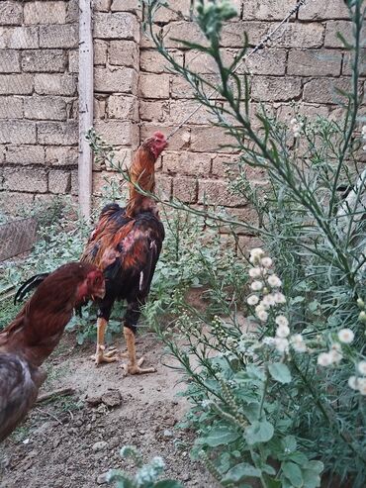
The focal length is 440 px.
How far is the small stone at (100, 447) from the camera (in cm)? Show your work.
Opposite edges: (92, 449), (107, 443)
Physical span ≈ 6.9 cm
Span in pixels = √((107 − 92)² + (449 − 443)²) = 16 px
Distance = focal length × physical span / span in pixels = 440 × 6.9 / 16 = 189.8 cm
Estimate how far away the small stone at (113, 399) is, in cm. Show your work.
Opposite edges: (101, 398), (122, 398)
Physical span ≈ 10.3 cm
Span in pixels = 122 − 101 = 21 px
Distance = focal length × physical span / span in pixels = 440 × 10.3 / 21 = 215.8 cm
